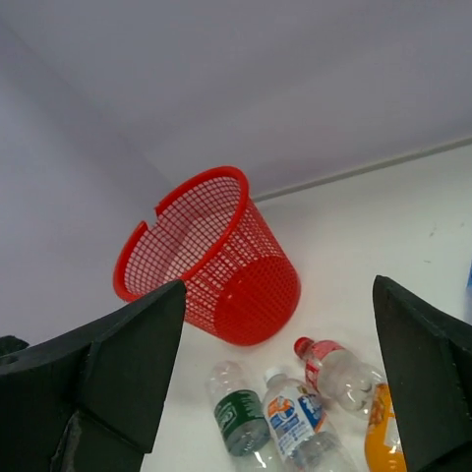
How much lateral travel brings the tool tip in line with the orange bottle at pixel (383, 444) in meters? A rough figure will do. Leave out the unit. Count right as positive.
+0.09
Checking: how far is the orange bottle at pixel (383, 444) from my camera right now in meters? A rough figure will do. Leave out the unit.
0.38
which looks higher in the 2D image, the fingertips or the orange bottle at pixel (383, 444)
the fingertips
